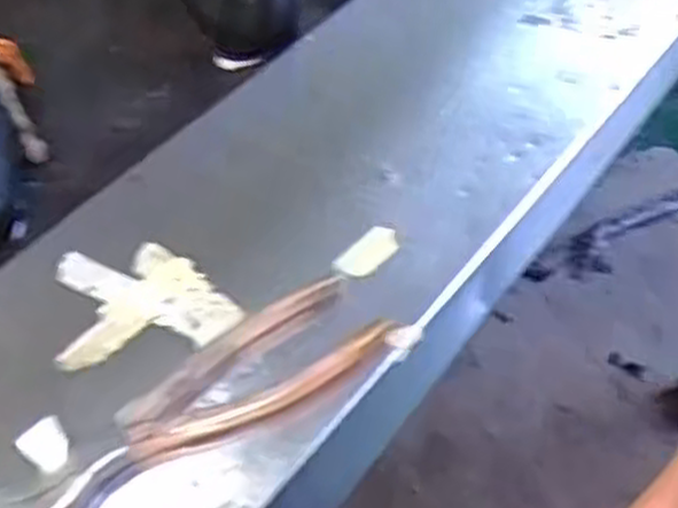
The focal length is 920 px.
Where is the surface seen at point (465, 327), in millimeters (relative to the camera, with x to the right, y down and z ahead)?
(70, 40, 512)

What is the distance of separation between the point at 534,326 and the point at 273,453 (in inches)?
30.47

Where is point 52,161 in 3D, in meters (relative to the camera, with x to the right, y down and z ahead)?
(-0.201, -0.065, 0.647)

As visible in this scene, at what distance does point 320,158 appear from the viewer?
0.544m

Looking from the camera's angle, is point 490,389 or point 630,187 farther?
point 630,187

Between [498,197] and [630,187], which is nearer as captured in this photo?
[498,197]

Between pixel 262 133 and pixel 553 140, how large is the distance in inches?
6.94

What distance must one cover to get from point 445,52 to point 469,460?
0.586m

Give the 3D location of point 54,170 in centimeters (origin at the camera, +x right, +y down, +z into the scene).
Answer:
(-19.6, -5.8, 63.7)

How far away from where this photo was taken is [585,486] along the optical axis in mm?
1004

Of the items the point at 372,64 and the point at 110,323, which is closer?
the point at 110,323

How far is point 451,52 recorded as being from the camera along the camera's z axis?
608 mm

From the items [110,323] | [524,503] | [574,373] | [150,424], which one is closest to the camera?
[150,424]

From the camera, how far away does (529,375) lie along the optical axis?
1.114m

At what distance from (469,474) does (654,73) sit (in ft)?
1.919

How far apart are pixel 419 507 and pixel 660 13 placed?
0.617m

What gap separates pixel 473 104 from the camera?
569mm

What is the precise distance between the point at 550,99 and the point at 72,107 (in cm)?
35.4

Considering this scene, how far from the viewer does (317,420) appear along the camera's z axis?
43.3cm

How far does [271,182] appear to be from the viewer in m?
0.541

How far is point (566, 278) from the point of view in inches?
47.77

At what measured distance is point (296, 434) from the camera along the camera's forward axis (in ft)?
1.412

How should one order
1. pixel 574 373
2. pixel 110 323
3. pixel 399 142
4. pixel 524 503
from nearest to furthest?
1. pixel 110 323
2. pixel 399 142
3. pixel 524 503
4. pixel 574 373
